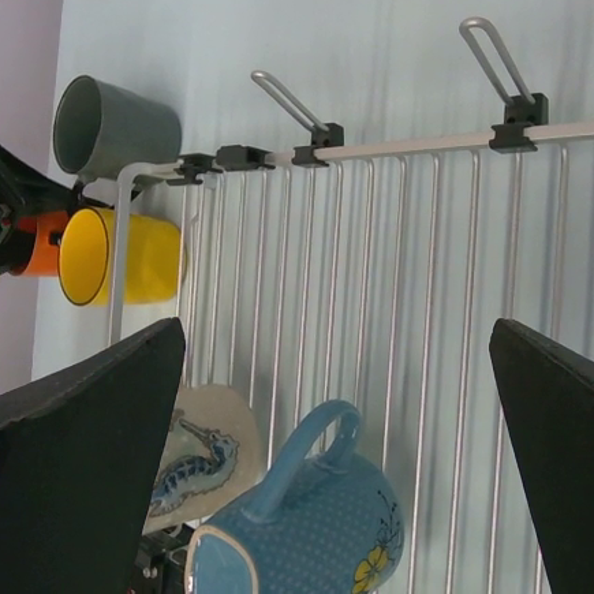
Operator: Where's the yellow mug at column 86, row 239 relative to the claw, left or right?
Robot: left
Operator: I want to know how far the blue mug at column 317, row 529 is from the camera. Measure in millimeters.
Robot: roughly 264 mm
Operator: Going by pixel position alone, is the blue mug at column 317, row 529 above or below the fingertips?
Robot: below
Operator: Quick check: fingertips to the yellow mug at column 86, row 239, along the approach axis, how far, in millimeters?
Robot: roughly 243 mm
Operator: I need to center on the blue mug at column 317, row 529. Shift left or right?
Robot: left
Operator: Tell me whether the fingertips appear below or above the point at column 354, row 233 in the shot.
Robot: below
